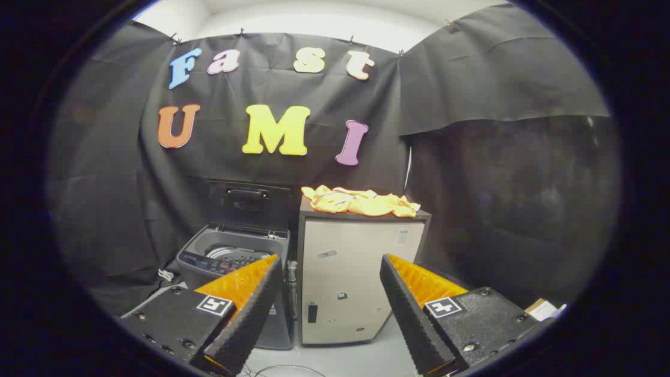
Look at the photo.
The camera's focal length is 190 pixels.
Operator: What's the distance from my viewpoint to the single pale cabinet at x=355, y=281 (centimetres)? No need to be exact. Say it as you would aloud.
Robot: fifty-five centimetres
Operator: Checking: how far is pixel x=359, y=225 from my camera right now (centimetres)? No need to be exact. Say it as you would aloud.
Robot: fifty centimetres
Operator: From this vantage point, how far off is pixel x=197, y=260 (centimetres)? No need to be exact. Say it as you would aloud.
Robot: forty-eight centimetres
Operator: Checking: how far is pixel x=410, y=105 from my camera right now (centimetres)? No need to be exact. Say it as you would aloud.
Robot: one hundred three centimetres
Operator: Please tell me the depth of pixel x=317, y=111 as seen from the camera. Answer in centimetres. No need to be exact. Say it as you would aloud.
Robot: one hundred one centimetres
